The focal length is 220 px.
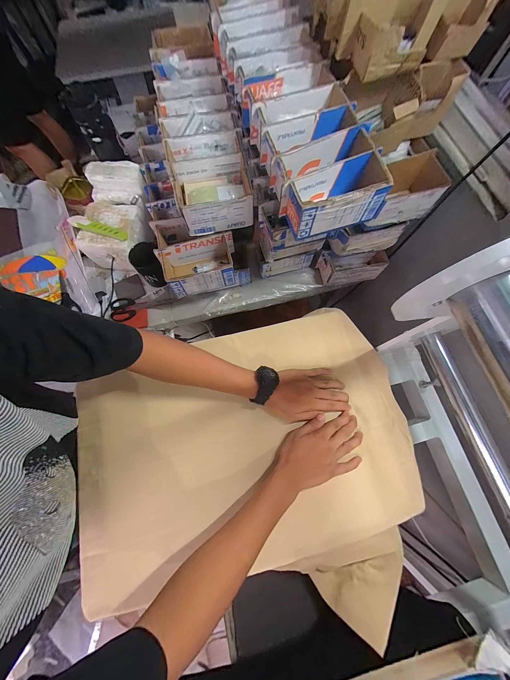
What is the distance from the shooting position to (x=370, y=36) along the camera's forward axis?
1.161ft

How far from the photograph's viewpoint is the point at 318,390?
42.0cm

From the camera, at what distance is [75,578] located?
3.506ft

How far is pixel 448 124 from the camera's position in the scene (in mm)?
448

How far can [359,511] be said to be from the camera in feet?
1.232

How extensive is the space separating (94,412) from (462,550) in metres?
1.103

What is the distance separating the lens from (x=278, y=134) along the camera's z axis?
401 mm

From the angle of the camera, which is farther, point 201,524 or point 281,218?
point 281,218

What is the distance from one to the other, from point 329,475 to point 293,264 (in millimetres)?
513

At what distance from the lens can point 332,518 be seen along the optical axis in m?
0.374

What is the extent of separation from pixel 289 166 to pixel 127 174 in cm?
46.4

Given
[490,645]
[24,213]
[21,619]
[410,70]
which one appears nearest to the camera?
[21,619]

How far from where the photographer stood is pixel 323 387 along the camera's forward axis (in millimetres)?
427

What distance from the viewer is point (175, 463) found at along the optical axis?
412 millimetres

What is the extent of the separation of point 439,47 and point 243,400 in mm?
687

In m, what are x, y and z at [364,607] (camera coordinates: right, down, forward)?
(0.184, 0.450, 0.376)

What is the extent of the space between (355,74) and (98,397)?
0.765 meters

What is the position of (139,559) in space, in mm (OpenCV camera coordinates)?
(-188, 357, 362)

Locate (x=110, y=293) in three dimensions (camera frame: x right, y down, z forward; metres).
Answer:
(-0.426, -0.138, 0.659)

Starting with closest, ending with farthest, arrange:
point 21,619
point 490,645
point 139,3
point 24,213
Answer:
point 21,619 < point 490,645 < point 24,213 < point 139,3

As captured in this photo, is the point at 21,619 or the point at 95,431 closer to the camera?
the point at 21,619

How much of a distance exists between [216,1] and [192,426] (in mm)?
944
